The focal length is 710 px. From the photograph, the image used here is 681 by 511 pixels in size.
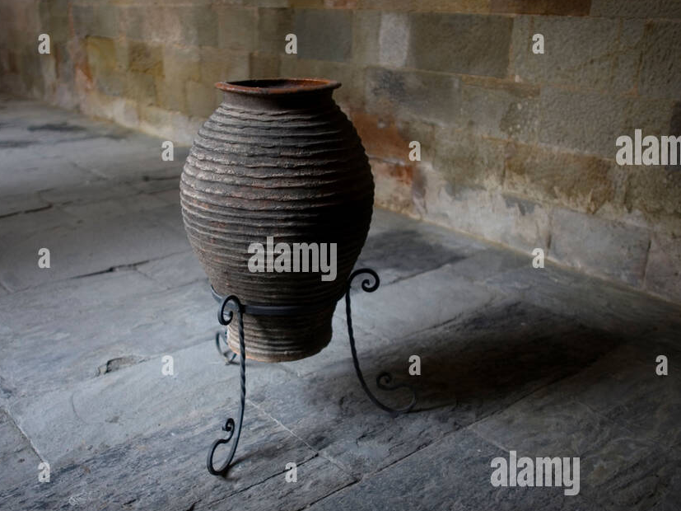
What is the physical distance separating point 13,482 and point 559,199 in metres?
2.94

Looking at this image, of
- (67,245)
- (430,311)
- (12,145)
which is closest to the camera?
(430,311)

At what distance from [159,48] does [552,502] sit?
5.79 meters

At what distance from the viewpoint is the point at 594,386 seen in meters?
2.70

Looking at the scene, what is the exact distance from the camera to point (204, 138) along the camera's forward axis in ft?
7.41

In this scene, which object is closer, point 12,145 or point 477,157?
point 477,157

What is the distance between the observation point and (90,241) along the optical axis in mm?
4109

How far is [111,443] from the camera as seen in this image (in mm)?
2256

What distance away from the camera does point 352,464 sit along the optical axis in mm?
2203

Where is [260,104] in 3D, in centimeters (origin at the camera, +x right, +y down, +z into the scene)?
(-25, -47, 223)

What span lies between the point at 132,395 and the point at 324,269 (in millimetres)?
887

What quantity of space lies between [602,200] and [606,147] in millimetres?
263

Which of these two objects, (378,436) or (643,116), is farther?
(643,116)

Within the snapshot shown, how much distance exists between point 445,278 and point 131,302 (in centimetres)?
157

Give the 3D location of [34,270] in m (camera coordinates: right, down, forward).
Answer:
(-1.62, 0.08, 3.67)

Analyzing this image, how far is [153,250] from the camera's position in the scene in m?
4.00

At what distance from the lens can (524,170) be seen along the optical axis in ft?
13.0

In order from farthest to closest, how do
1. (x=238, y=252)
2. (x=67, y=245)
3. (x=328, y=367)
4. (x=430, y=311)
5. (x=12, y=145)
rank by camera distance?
(x=12, y=145) > (x=67, y=245) > (x=430, y=311) > (x=328, y=367) > (x=238, y=252)

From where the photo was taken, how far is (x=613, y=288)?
11.9ft

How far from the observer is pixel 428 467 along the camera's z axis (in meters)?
2.20

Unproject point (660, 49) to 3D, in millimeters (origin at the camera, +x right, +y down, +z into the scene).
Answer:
(1397, -894, 3283)

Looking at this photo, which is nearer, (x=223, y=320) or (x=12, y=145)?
(x=223, y=320)

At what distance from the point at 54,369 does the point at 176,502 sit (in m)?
0.99
